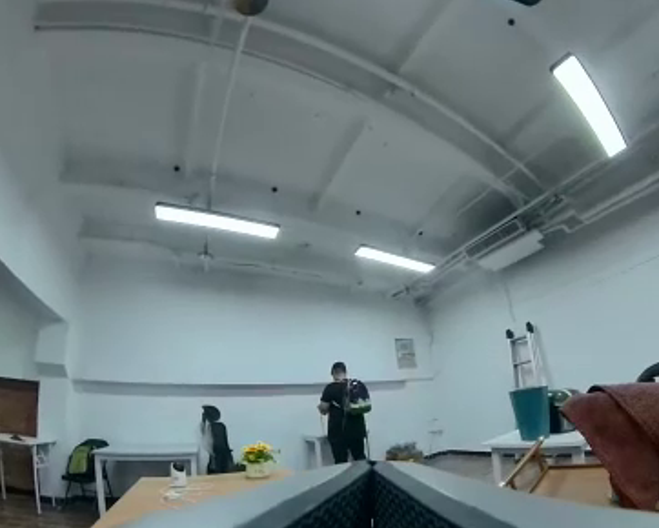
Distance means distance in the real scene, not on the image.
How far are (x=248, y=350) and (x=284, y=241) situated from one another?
5.141 feet

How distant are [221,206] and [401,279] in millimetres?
3052

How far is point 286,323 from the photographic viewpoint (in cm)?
398.9

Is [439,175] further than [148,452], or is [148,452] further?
[439,175]

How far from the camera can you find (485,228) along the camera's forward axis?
388.2 cm

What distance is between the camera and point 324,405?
2.951 metres

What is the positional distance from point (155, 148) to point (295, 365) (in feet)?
10.206

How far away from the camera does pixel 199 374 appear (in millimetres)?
3195

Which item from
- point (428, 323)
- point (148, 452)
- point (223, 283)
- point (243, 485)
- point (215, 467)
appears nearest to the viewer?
point (243, 485)

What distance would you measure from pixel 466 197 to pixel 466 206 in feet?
0.426

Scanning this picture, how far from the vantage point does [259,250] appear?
3851mm

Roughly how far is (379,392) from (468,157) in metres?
3.611

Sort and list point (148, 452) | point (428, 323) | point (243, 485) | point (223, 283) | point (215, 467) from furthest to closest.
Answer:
point (428, 323), point (223, 283), point (215, 467), point (148, 452), point (243, 485)

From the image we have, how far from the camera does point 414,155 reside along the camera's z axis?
289.7cm

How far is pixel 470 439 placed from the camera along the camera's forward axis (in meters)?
3.522

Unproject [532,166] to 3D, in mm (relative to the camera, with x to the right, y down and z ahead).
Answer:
(2428, -1341, 2889)

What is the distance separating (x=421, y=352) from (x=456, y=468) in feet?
7.361

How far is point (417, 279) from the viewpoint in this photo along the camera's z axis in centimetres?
444.0

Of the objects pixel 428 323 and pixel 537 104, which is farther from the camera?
pixel 428 323

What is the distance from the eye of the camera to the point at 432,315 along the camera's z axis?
5049mm

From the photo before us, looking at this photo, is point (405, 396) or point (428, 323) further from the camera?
point (428, 323)

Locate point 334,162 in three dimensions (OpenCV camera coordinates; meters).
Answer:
(0.034, -1.082, 2.973)

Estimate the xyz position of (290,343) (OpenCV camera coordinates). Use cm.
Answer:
(-58.7, 112.6, 387.1)
